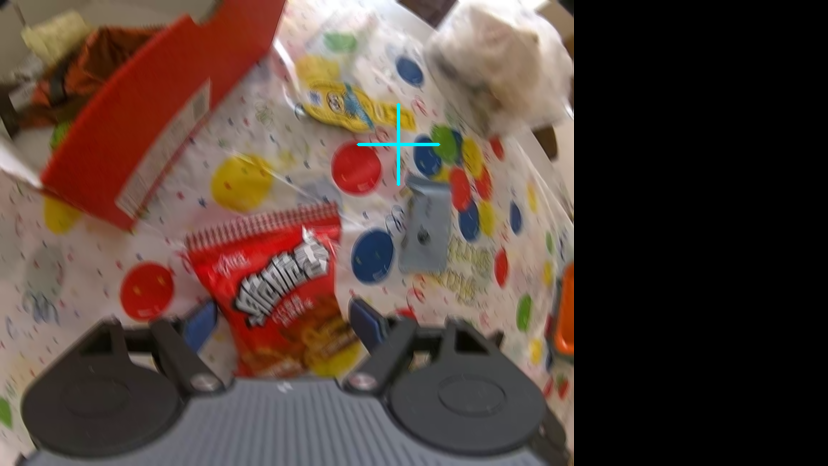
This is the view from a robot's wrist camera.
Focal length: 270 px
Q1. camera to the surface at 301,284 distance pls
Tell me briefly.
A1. About 0.15 m from the camera.

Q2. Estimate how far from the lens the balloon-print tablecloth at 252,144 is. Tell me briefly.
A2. Approximately 0.19 m.

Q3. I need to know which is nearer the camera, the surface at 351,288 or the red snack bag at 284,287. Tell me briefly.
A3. The red snack bag at 284,287, I think.

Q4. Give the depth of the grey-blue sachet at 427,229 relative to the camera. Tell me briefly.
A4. The depth is 0.21 m.

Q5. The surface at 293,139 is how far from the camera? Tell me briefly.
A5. 0.20 m or so.

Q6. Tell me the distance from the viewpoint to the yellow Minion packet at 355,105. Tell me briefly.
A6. Close to 0.21 m.

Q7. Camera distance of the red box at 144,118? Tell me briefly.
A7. Somewhere near 0.11 m.

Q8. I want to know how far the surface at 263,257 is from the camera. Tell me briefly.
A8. 0.15 m.

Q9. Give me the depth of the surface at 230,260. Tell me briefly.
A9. Depth: 0.15 m.

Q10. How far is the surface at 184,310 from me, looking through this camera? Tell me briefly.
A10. It's roughly 0.16 m from the lens.

